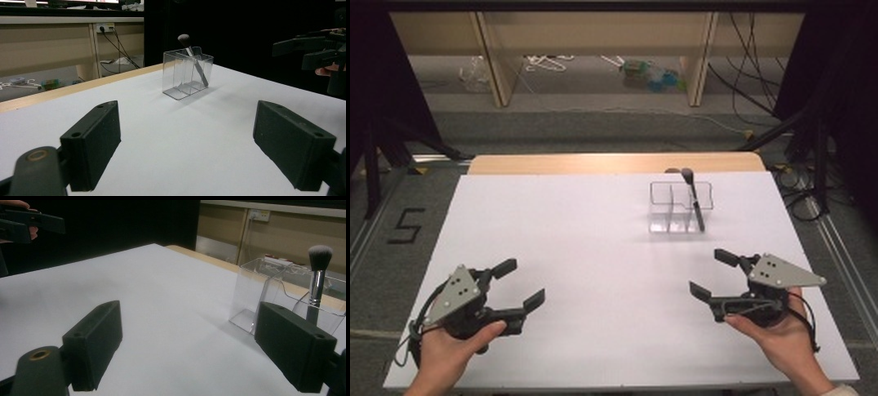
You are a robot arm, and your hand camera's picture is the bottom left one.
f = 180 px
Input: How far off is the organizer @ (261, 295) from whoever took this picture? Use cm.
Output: Roughly 23.9 centimeters.
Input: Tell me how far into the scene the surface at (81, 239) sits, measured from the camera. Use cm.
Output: 84.0 centimeters.
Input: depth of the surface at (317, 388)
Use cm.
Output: The camera is 6.9 centimeters from the surface at (317, 388).
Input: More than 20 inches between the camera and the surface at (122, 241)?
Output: yes
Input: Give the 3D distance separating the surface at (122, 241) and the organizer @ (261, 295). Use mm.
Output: My estimate is 947 millimeters.
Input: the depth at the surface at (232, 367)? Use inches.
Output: It's roughly 9.1 inches from the lens.
